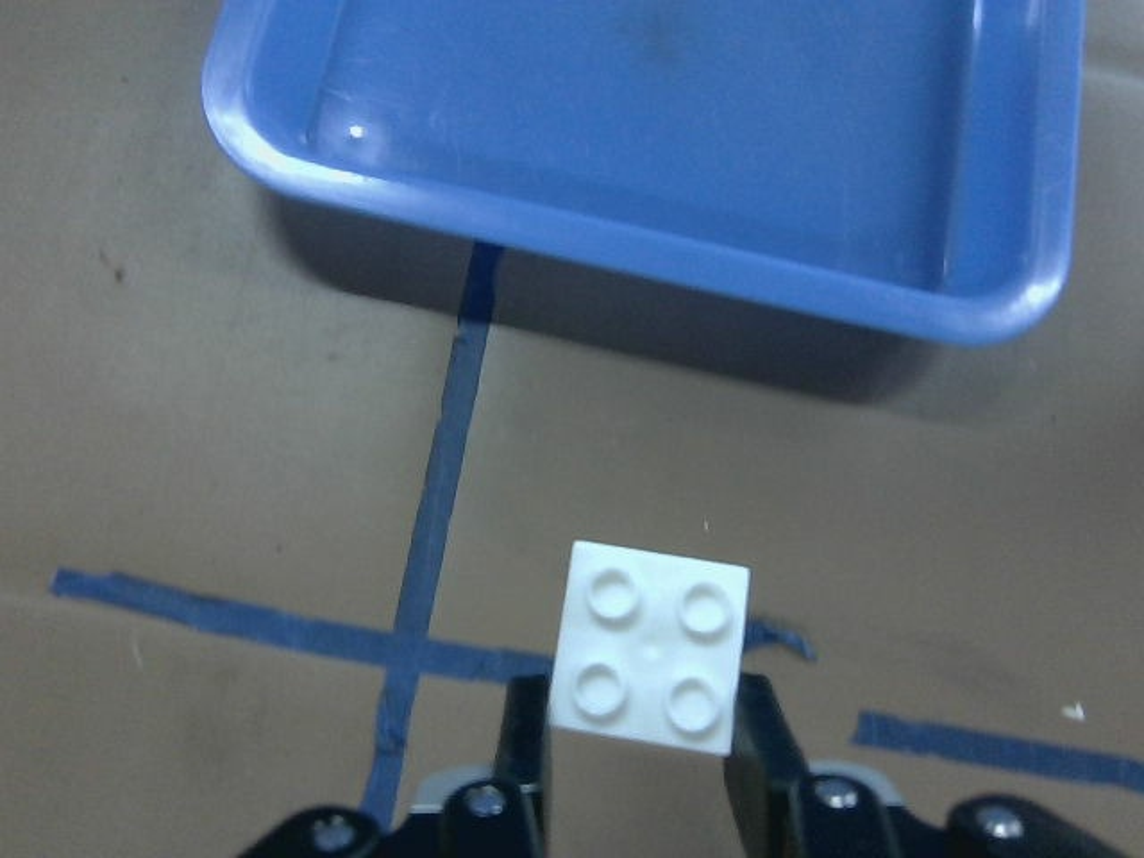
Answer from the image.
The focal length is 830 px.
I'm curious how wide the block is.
Close to 3.1 centimeters.
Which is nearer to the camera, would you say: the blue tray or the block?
Going with the block.
